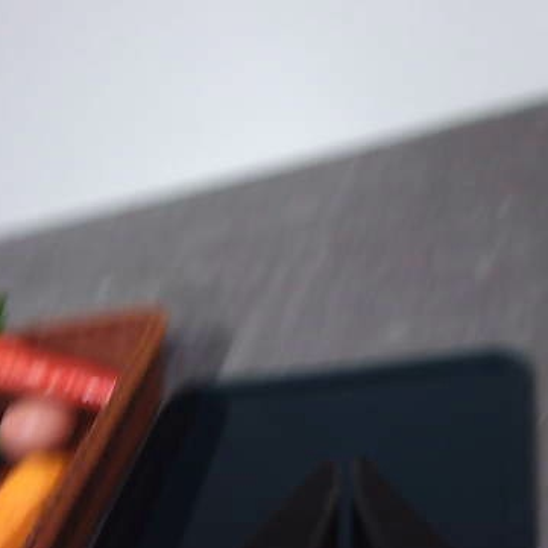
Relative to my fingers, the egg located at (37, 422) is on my left.
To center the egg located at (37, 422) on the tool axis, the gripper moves 21.4 cm to the left and 17.4 cm down.
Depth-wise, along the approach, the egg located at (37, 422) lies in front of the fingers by 31.8 cm.
